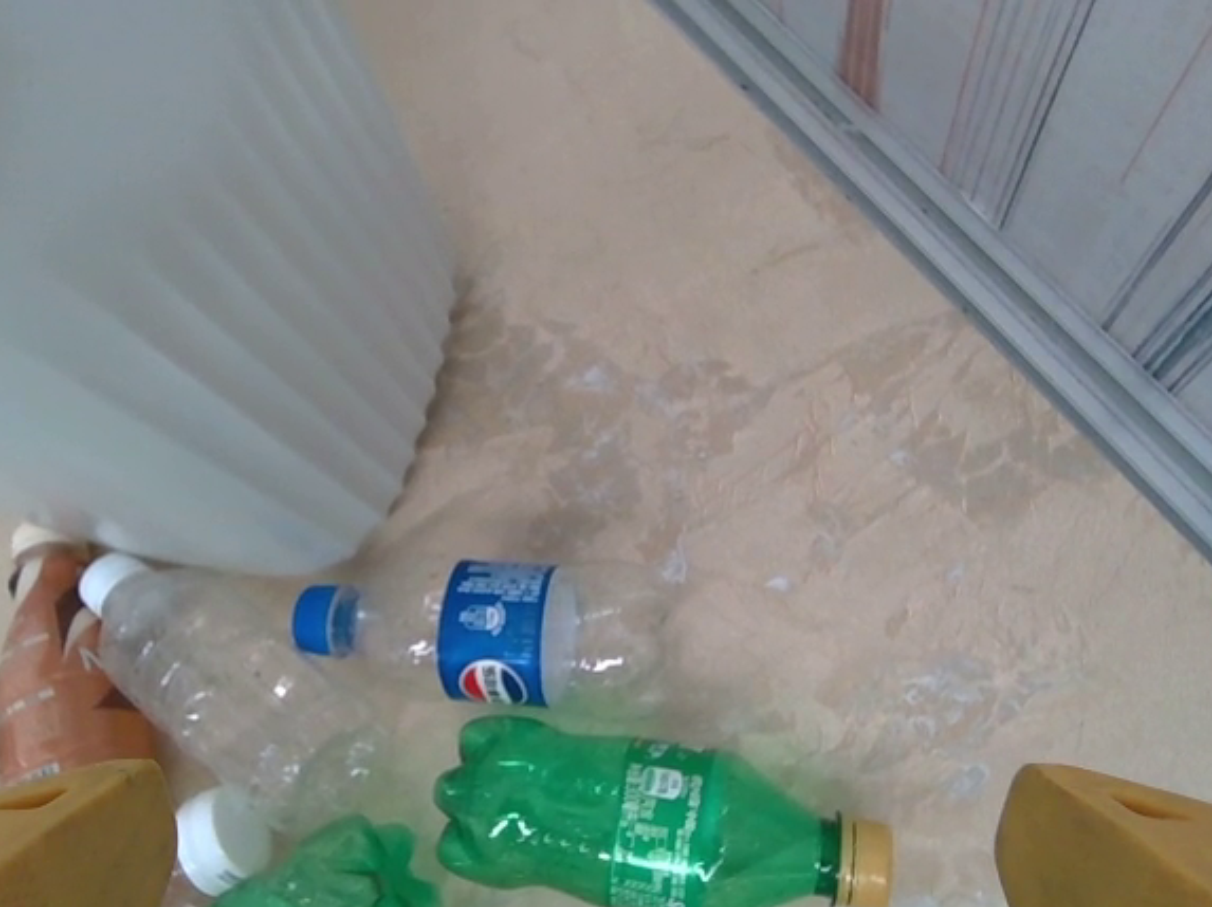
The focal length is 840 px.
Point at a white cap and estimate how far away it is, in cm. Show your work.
Pixel: (225, 836)
Edge pixels: (195, 798), (243, 880)
Size in the image = √((243 − 195)² + (880 − 798)²) = 95 px
Actual size ≈ 3.7 cm
Distance = focal length × actual size / size in the image = 840 × 3.7 / 95 = 32.7 cm
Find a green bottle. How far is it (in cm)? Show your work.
Pixel: (675, 834)
Edge pixels: (436, 791), (892, 870)
Size in the image = √((892 − 436)² + (870 − 791)²) = 463 px
Actual size ≈ 16.0 cm
Distance = focal length × actual size / size in the image = 840 × 16.0 / 463 = 29.0 cm
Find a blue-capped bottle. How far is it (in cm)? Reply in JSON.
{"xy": [548, 635], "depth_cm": 31.2}
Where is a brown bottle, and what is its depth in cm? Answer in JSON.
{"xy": [60, 717], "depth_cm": 34.6}
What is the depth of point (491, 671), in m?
0.316
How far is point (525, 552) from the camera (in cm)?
38.3
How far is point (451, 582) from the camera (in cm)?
32.9
